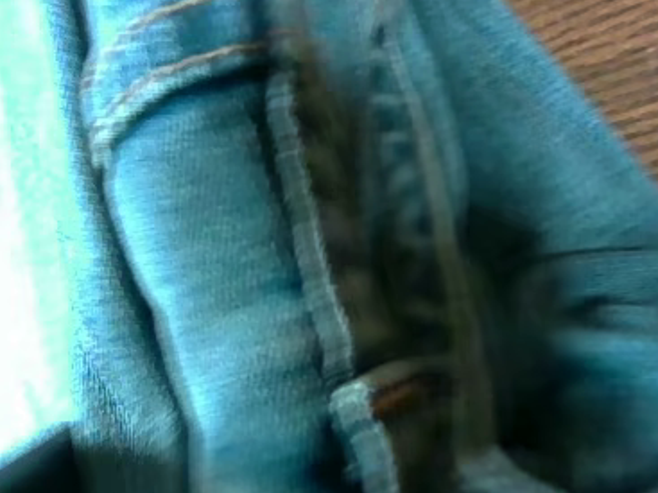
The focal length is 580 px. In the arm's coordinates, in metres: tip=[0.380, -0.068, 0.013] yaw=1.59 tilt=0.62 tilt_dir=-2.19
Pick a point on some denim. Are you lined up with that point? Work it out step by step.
Denim: at (214, 276)
Where the gripper would land if lowered straight down: (348, 453)
Error right in the image ≈ -0.009 m
Error up in the image ≈ 0.031 m
Image right, in the arm's axes = (cos(yaw), sin(yaw)) = (cos(1.59), sin(1.59)) = (-0.019, 1.000)
Image up, in the arm's axes = (-sin(yaw), cos(yaw)) = (-1.000, -0.019)
Move = error right × image right + error up × image up = -0.009 × (-0.019, 1.000) + 0.031 × (-1.000, -0.019) = (-0.031, -0.010) m
Target = tip + move = (0.380, -0.068) + (-0.031, -0.010) = (0.349, -0.078) m
Distance to move = √((-0.031)² + (-0.010)²) = 0.033 m
Lined up (within 0.02 m)? 0.033 ≥ 0.02, so no
